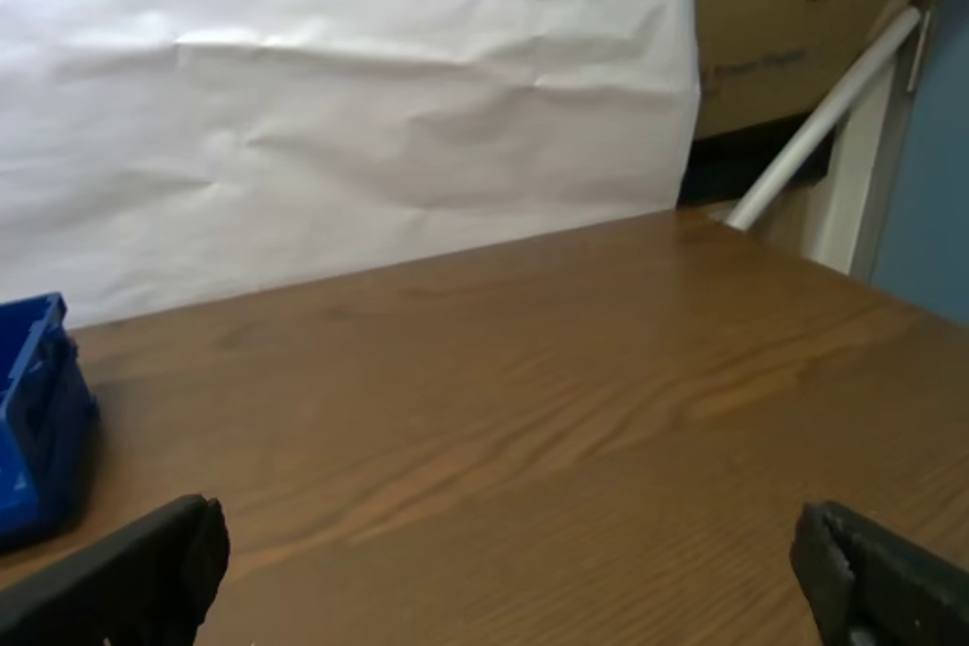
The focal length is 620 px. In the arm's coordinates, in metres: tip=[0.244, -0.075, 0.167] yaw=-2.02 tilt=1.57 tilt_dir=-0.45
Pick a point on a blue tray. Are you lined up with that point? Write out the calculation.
Blue tray: at (8, 411)
Spot straight below the gripper: below the picture
Gap right in the picture ≈ -0.255 m
Gap up in the picture ≈ 0.161 m
Picture right, in the arm's axes = (cos(yaw), sin(yaw)) = (cos(-2.02), sin(-2.02)) = (-0.434, -0.901)
Picture up, in the arm's axes = (-sin(yaw), cos(yaw)) = (0.901, -0.434)
Move = gap right * picture right + gap up * picture up = -0.255 * (-0.434, -0.901) + 0.161 * (0.901, -0.434) = (0.256, 0.160) m
New position = tip + move = (0.244, -0.075) + (0.256, 0.160) = (0.500, 0.085) m
Distance to move = sqrt(0.256^2 + 0.160^2) = 0.302 m
Lined up (within 0.02 m)? 0.302 >= 0.02, so no
